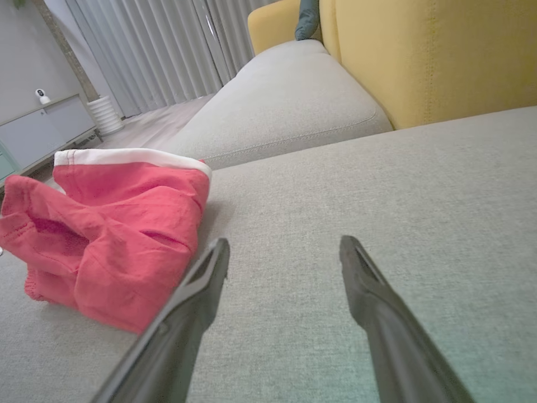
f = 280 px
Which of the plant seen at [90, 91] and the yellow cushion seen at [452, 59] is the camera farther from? The plant is further.
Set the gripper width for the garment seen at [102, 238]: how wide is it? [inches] Just about 6 in.
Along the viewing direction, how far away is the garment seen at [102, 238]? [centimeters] 18 cm.
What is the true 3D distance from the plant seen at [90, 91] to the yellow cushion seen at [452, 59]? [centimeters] ~376 cm
